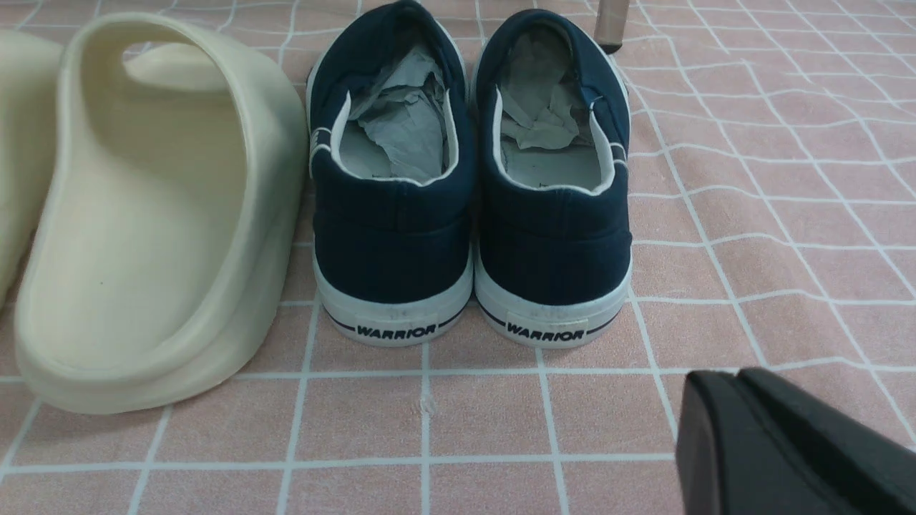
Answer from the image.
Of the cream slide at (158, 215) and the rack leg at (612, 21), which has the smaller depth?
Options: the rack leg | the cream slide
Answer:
the cream slide
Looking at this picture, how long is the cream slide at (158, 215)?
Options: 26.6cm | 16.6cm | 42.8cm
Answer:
16.6cm
